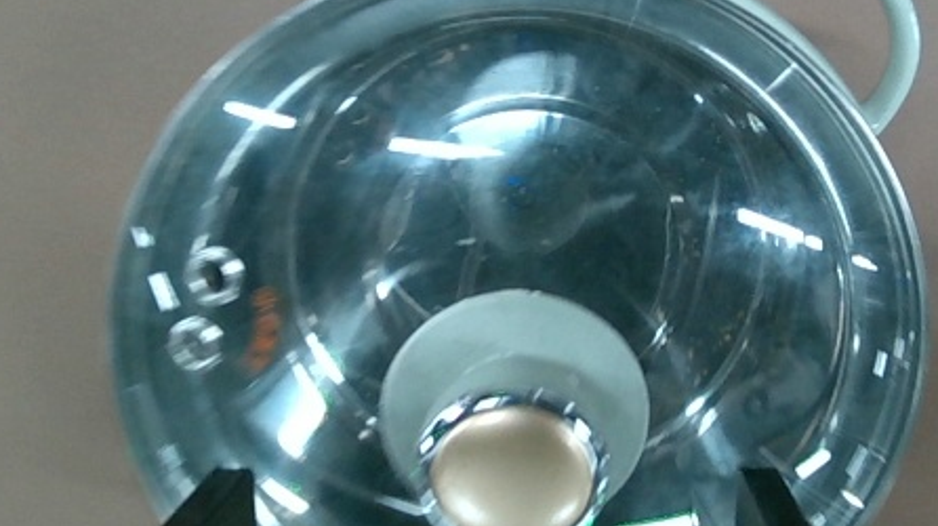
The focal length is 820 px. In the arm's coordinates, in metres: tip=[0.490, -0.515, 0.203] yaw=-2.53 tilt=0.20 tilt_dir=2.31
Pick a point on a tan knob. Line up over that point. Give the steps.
Tan knob: at (512, 474)
Spot straight below the gripper: (499, 448)
Error right in the picture ≈ 0.003 m
Error up in the picture ≈ -0.007 m
Picture right, in the arm's axes = (cos(yaw), sin(yaw)) = (cos(-2.53), sin(-2.53)) = (-0.819, -0.574)
Picture up, in the arm's axes = (-sin(yaw), cos(yaw)) = (0.574, -0.819)
Move = error right * picture right + error up * picture up = 0.003 * (-0.819, -0.574) + (-0.007) * (0.574, -0.819) = (-0.006, 0.004) m
Goal = tip + move = (0.490, -0.515) + (-0.006, 0.004) = (0.484, -0.511) m
Distance to move = sqrt((-0.006)^2 + 0.004^2) = 0.007 m
Lined up already (within 0.02 m)? 0.007 < 0.02, so yes
